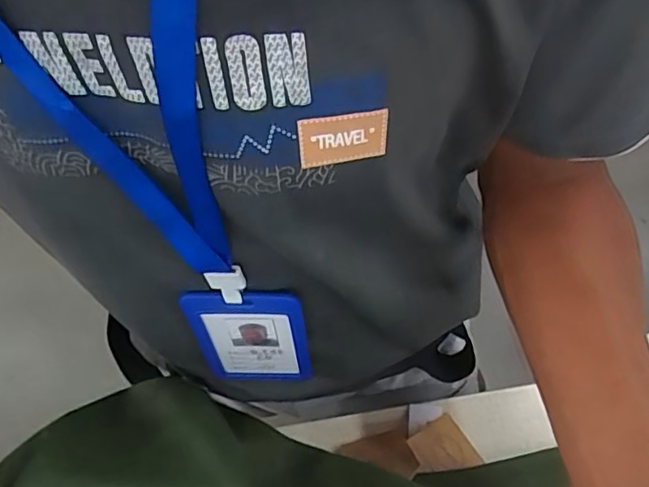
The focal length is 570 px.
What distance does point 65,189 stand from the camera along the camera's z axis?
0.253 m

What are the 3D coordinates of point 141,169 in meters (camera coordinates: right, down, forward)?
(-0.075, -0.031, 0.239)

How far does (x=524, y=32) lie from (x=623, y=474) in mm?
212

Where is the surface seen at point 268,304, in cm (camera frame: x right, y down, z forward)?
(-3.2, 3.5, 32.5)

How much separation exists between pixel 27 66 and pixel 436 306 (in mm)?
281

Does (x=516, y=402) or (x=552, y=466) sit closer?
(x=552, y=466)

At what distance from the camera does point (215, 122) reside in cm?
20.1

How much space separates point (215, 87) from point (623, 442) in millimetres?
252

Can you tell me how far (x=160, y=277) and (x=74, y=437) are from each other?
0.455 ft

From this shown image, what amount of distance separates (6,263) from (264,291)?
4.407ft

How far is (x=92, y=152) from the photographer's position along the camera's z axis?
0.229 meters

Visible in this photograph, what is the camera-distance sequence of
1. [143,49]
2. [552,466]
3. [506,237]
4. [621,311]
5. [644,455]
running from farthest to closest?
[552,466] > [506,237] > [621,311] > [644,455] > [143,49]

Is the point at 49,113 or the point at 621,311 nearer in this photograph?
the point at 49,113

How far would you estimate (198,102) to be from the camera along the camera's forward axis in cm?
19.6

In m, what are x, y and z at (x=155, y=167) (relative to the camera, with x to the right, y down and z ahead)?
(-0.069, -0.031, 0.238)

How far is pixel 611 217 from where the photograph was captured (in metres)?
0.325

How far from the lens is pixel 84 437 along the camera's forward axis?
14.46 inches

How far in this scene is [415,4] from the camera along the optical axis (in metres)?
0.185

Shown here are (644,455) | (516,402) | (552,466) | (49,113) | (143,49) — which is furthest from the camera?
(516,402)

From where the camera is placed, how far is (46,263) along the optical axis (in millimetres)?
1497

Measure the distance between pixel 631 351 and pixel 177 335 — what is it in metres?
0.267

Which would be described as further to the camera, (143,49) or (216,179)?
(216,179)

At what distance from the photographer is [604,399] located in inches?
11.30
